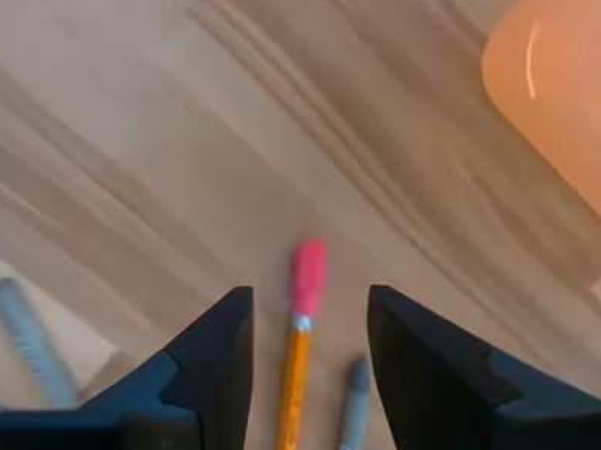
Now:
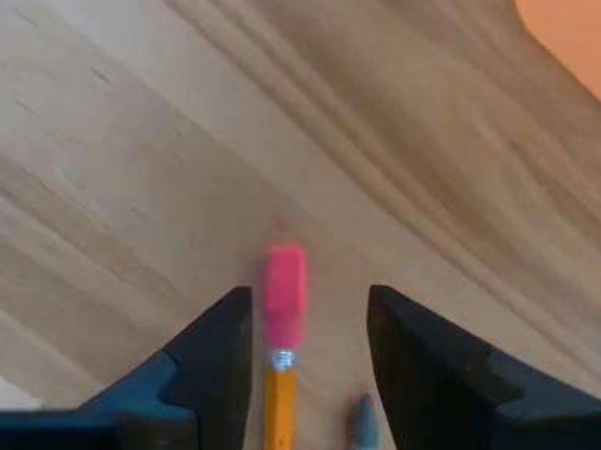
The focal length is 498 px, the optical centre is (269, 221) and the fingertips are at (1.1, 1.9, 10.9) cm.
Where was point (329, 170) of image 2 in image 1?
[345, 187]
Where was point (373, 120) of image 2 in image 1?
[380, 154]
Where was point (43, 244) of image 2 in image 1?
[135, 229]
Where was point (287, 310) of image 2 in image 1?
[310, 287]
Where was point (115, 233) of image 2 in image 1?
[187, 224]
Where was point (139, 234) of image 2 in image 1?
[203, 226]
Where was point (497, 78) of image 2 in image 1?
[471, 133]
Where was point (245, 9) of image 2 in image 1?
[294, 70]
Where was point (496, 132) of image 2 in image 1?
[467, 169]
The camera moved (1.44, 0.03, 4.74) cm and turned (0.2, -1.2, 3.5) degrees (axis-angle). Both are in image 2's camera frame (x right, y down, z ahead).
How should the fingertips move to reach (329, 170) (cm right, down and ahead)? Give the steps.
Same point in image 1: (345, 187)
Lens distortion: small
Corrected for the turn = (345, 187) rotated by (-0.2, 1.2, -3.5) degrees = (354, 184)
Disparity in x = 354 - 329 = 25 px
Pixels from centre = 354 - 269 = 85 px
Depth = (focal length * move right - pixels from centre * move ahead) / disparity = (498 * 1.44 - 85 * 4.74) / 25 = (717.12 - 402.9) / 25 = 314.22 / 25 = 12.6 cm
Right of the camera = (x - centre x) * depth / focal length = (329 - 269) * 12.6 / 498 = 1.5 cm
Down from the camera = (y - centre y) * depth / focal length = (170 - 221) * 12.6 / 498 = -1.3 cm
From the fingertips = (right, down, depth) - fingertips = (1.5, -1.3, 12.6) - (1.1, 1.9, 10.9) = (0.4, -3.2, 1.7) cm
Is that point where the fingertips would close? no
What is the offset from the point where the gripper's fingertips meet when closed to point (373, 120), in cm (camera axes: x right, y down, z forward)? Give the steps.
Same point in image 1: (380, 154)
Lens distortion: small
Corrected for the turn = (380, 154) rotated by (-0.2, 1.2, -3.5) degrees = (387, 148)
Disparity in y = 148 - 120 = 28 px
Pixels from centre = 148 - 221 = -73 px
Depth = (focal length * move down - pixels from centre * move ahead) / disparity = (498 * 0.03 - (-73) * 4.74) / 28 = (14.94 - (-346.02)) / 28 = 360.96 / 28 = 12.9 cm
Right of the camera = (x - centre x) * depth / focal length = (373 - 269) * 12.9 / 498 = 2.7 cm
Down from the camera = (y - centre y) * depth / focal length = (120 - 221) * 12.9 / 498 = -2.6 cm
From the fingertips = (right, down, depth) - fingertips = (2.7, -2.6, 12.9) - (1.1, 1.9, 10.9) = (1.6, -4.5, 2.0) cm
Is that point where the fingertips would close? no
